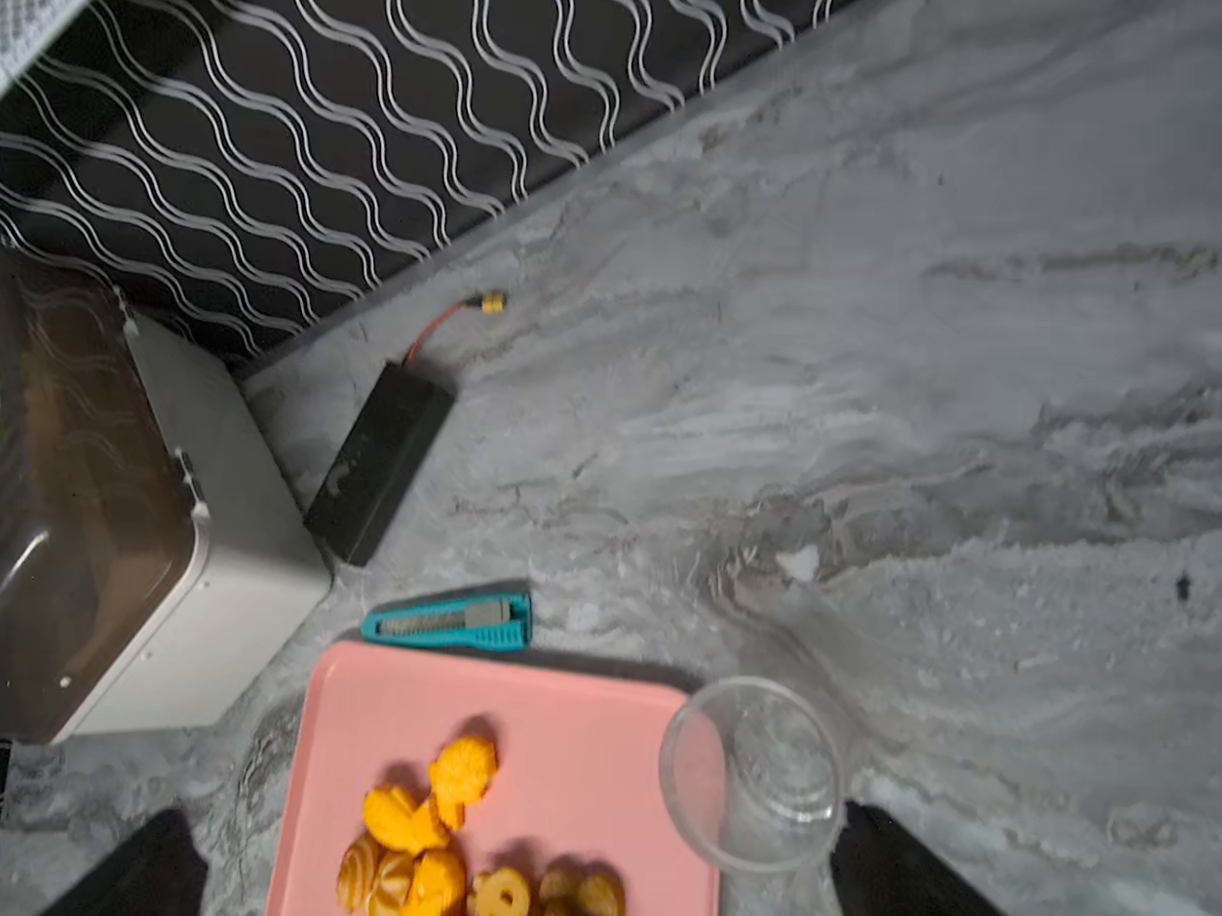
If the image were flipped top to bottom before planning, on which side, right or left, would the black battery pack appear?
a) left
b) right
Answer: a
After turning the picture upside down, would the black battery pack end up nearer the bottom edge than the teal cutter?
a) no
b) yes
Answer: b
